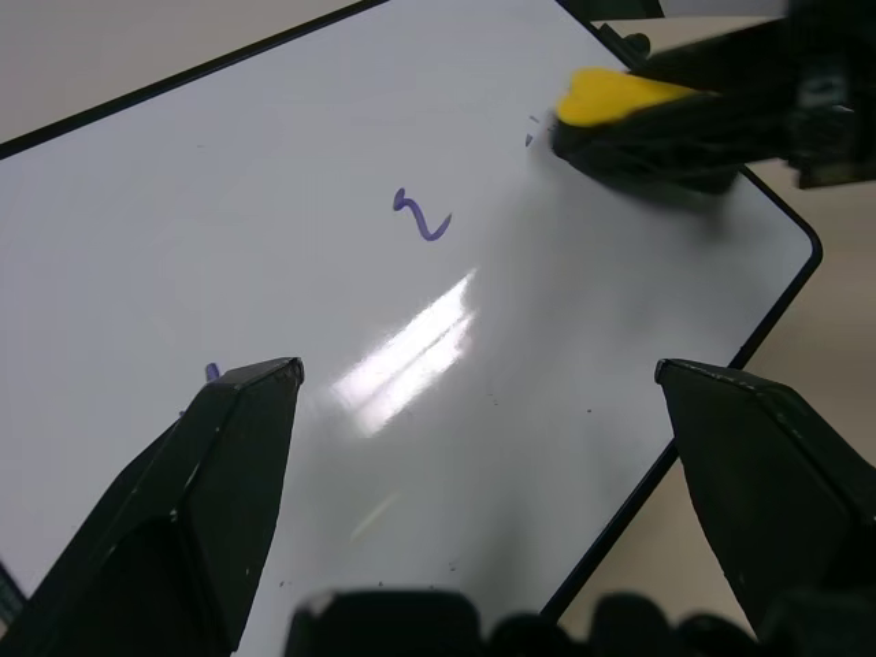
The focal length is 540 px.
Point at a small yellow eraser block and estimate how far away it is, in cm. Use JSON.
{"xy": [604, 96], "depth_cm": 18.3}
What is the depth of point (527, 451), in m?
0.157
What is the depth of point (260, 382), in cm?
8.1
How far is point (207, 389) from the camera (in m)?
0.075
